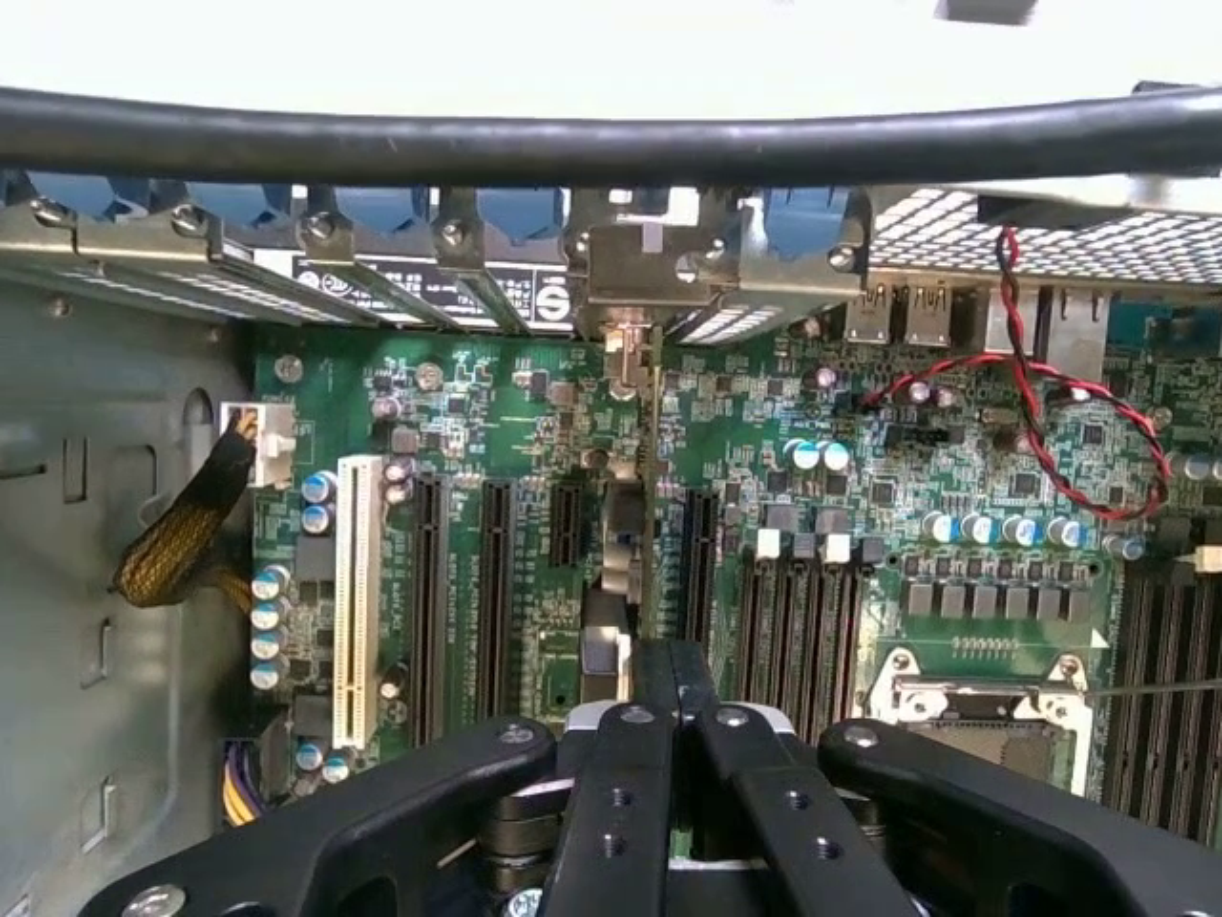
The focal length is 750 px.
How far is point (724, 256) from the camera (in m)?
0.119
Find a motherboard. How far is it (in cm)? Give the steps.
Pixel: (884, 562)
Edge pixels: (254, 556), (1150, 556)
Apparent size = 1150 - 254 = 896 px
Actual size ≈ 28.0 cm
Depth = focal length * actual size / apparent size = 750 * 28.0 / 896 = 23.4 cm
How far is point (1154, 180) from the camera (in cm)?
8.0
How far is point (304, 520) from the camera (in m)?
0.222
